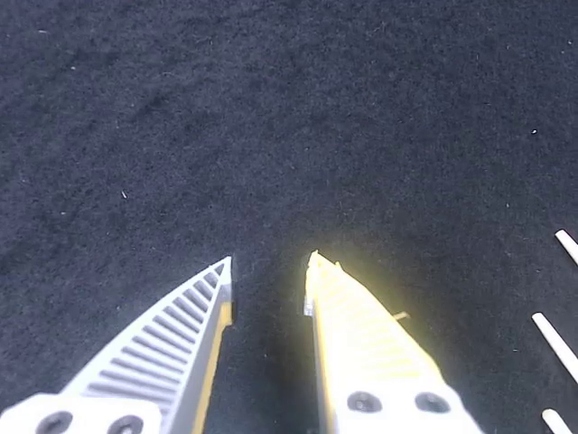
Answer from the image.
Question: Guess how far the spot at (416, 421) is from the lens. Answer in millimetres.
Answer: 69 mm

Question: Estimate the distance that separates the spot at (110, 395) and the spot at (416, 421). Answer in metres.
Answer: 0.055 m

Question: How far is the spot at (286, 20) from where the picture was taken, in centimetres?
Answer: 17.9 cm

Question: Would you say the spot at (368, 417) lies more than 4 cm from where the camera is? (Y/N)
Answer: Y

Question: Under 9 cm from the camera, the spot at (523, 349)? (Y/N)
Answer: N

